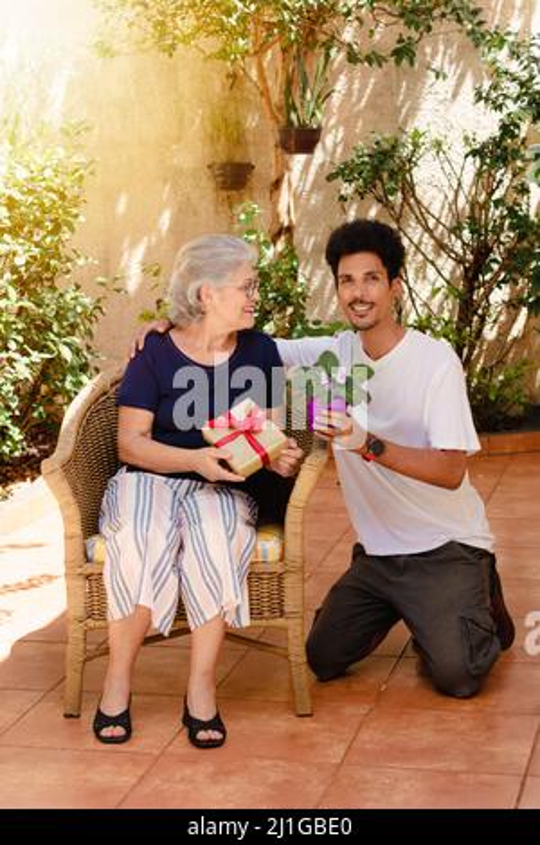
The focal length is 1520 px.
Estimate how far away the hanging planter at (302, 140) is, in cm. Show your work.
Edge pixels: (279, 140), (320, 140)
Real span ≈ 18.5 cm
Span in the image = 320 - 279 = 41 px
Depth = focal length · real span / span in the image = 1520 · 18.5 / 41 = 685.9 cm
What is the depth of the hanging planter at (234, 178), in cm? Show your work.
Edge pixels: (208, 168), (254, 168)
Real span ≈ 21.8 cm
Span in the image = 254 - 208 = 46 px
Depth = focal length · real span / span in the image = 1520 · 21.8 / 46 = 720.3 cm
